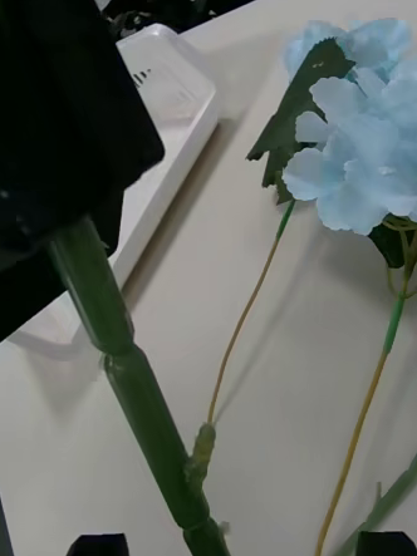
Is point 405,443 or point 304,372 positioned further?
point 304,372

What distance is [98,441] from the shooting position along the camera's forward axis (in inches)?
18.33

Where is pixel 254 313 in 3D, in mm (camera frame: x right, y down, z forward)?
(35, 27, 379)

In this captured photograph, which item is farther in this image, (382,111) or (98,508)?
(98,508)

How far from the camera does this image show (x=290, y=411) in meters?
0.306

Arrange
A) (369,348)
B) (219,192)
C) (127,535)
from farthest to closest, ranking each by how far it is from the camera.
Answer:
1. (219,192)
2. (127,535)
3. (369,348)

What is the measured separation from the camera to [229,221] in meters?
0.470

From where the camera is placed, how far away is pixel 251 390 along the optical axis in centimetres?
34.1

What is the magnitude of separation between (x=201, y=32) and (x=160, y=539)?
0.744 m

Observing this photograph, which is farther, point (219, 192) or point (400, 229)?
point (219, 192)

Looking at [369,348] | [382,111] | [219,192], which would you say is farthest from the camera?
[219,192]

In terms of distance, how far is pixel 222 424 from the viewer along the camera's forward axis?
1.142ft

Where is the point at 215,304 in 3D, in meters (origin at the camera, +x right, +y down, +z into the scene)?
(0.006, 0.023, 0.424)

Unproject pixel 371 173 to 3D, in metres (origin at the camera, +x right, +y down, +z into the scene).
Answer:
(0.065, -0.042, 0.198)

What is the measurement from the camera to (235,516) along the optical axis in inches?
11.84

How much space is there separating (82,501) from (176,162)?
345mm

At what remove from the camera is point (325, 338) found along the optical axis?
0.312 meters

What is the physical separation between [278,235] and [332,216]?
0.637ft

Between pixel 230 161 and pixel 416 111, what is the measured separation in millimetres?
331

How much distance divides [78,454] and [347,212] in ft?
1.300

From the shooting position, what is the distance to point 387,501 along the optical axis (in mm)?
233

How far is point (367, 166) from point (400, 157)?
1.3 centimetres

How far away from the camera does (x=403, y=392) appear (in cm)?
25.5
